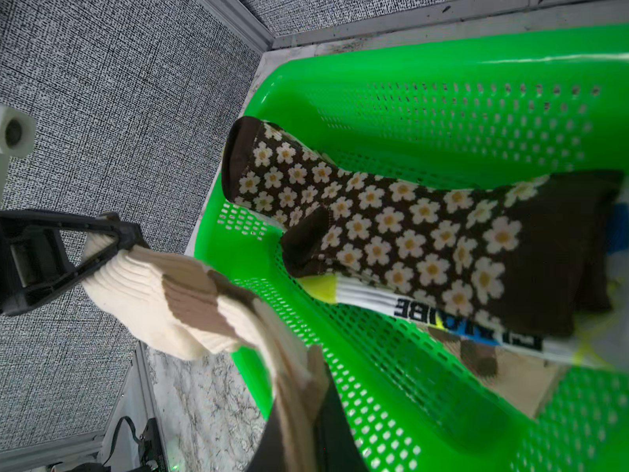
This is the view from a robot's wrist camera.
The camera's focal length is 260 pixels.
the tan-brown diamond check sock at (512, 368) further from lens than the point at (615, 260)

yes

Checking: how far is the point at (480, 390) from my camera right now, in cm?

I'd say 19.1 cm.

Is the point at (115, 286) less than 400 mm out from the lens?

yes

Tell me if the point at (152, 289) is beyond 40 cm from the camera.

no

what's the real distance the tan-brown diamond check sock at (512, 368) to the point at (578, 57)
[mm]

157 mm

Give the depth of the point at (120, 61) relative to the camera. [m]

Its depth is about 0.469 m.

